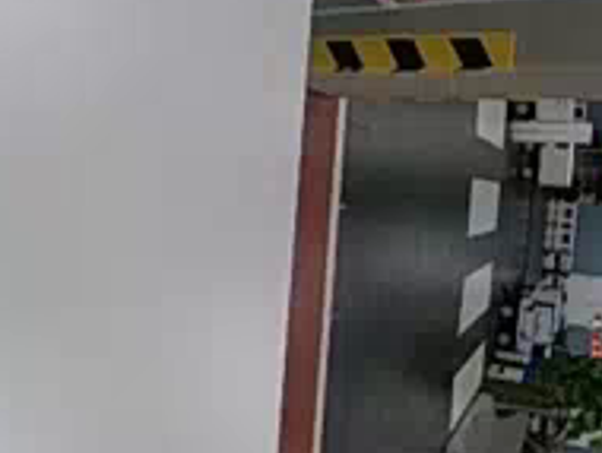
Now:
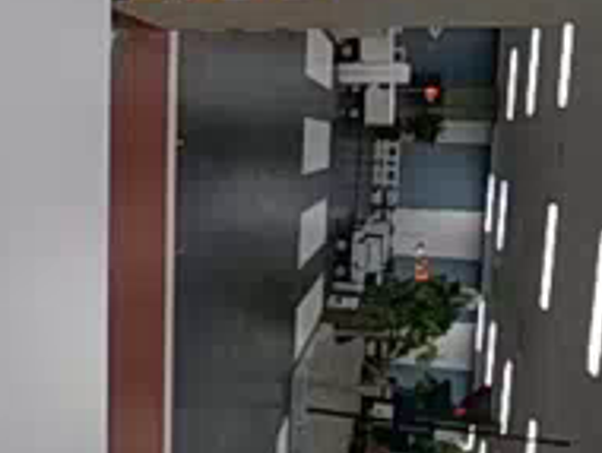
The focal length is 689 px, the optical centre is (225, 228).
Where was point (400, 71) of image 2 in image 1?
[581, 130]
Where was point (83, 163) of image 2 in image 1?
[269, 299]
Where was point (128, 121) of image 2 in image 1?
hidden
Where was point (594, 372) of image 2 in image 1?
out of view
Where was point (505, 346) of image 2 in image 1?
out of view
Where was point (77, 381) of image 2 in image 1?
out of view
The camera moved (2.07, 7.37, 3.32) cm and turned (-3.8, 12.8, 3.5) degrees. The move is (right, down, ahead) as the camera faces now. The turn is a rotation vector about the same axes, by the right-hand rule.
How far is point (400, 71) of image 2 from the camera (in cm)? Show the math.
Same point in image 1: (581, 130)
Lens distortion: small
Without the rotation = (581, 130) rotated by (3.8, -12.8, -3.5) degrees = (399, 77)
Parallax in y = 77 - 71 = 6 px, too small to triangulate
Depth ≈ 887.0 cm
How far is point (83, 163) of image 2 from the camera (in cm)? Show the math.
Same point in image 1: (269, 299)
Lens distortion: small
Without the rotation = (269, 299) rotated by (3.8, -12.8, -3.5) degrees = (117, 255)
Parallax in y = 255 - 163 = 92 px
Pixels from centre = 255 - 228 = 27 px
Depth = (focal length · move down - pixels from centre · move ahead) / parallax = (689 · 7.37 - 27 · 3.32) / 92 = (5077.93 - 89.64) / 92 = 4988.29 / 92 = 54.2 cm
